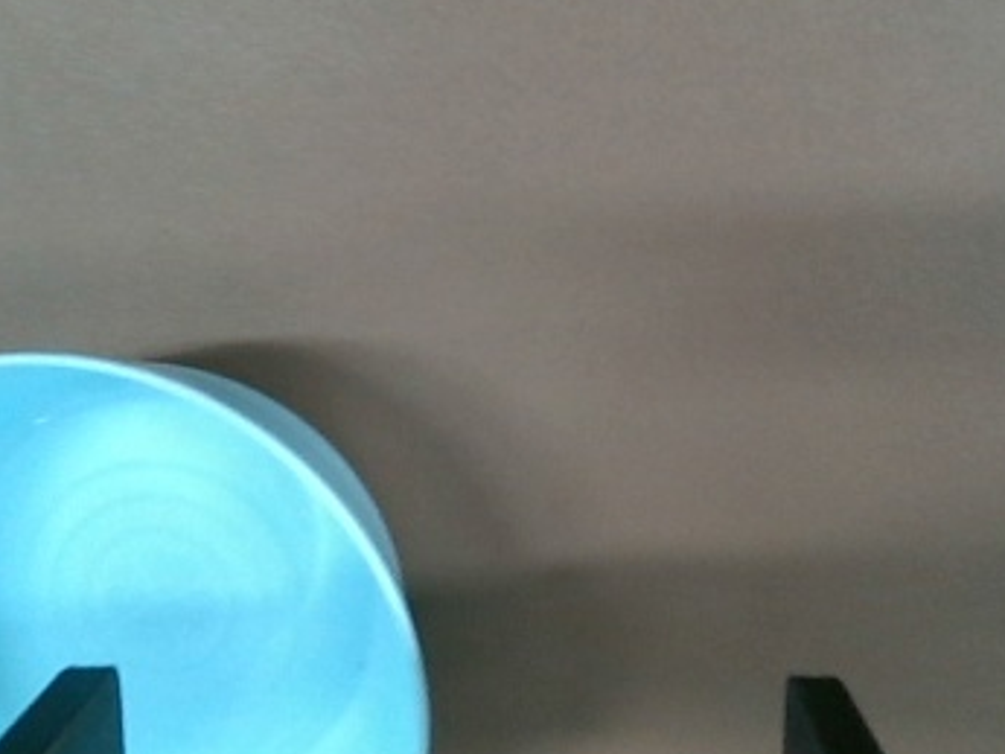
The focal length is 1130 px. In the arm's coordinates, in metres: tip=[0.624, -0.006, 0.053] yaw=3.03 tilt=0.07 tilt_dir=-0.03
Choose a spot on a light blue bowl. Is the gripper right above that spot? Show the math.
Light blue bowl: pixel (21, 516)
Spot straight below the gripper: (498, 560)
Gap right in the image ≈ -0.093 m
Gap up in the image ≈ 0.010 m
Image right, in the arm's axes = (cos(yaw), sin(yaw)) = (cos(3.03), sin(3.03)) = (-0.994, 0.111)
Image up, in the arm's axes = (-sin(yaw), cos(yaw)) = (-0.111, -0.994)
Move = gap right × image right + gap up × image up = -0.093 × (-0.994, 0.111) + 0.010 × (-0.111, -0.994) = (0.091, -0.020) m
Goal = tip + move = (0.624, -0.006) + (0.091, -0.020) = (0.715, -0.026) m
Distance to move = √(0.091² + (-0.020)²) = 0.093 m
Lined up (within 0.02 m)? 0.093 ≥ 0.02, so no
